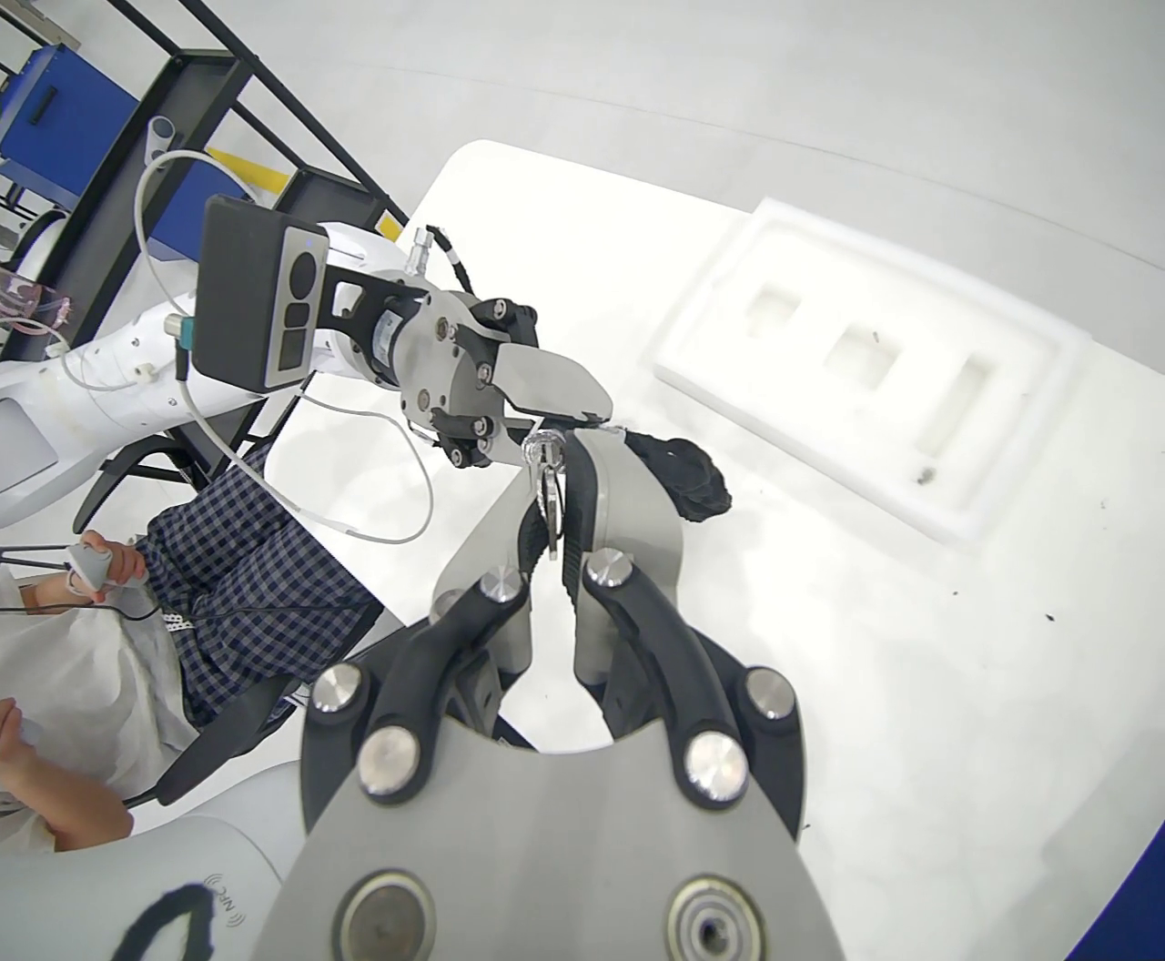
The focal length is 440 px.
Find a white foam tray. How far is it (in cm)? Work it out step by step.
Pixel: (875, 363)
Edges: (806, 462), (924, 257)
Apparent size = √((924 − 806)² + (462 − 257)²) = 237 px
True size ≈ 21.2 cm
Distance = focal length × true size / apparent size = 440 × 21.2 / 237 = 39.4 cm
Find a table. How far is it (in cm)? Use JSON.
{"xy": [910, 682], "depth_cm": 35.0}
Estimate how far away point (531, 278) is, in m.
0.545
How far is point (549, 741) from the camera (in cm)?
43.6
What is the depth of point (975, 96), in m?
0.948
